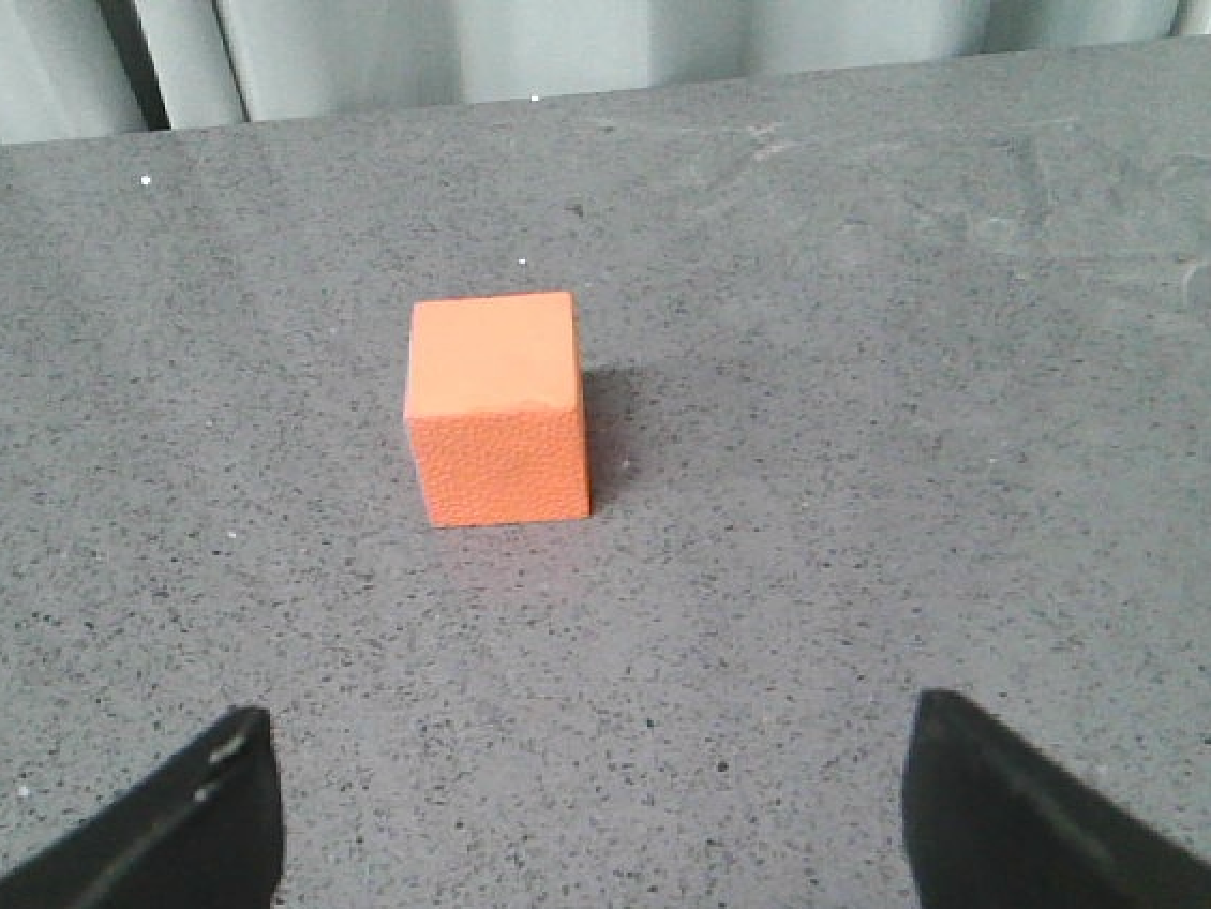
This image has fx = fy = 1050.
Please check if the orange cube at (494, 391)'s width goes beyond 2.9 cm. Yes or no?
Answer: yes
